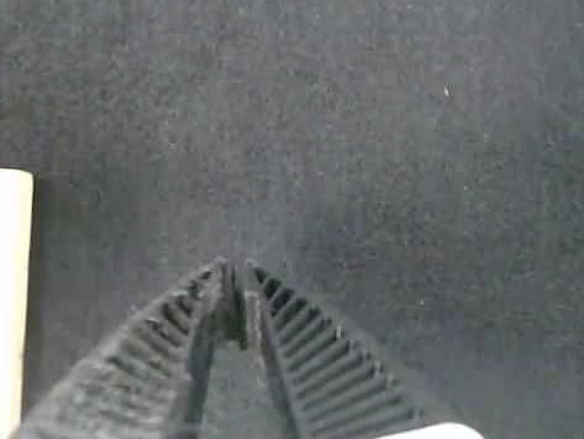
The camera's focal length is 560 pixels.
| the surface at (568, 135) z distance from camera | 16.0 cm. |
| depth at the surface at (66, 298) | 15.6 cm. |
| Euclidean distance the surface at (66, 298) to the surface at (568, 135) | 14.8 cm. |
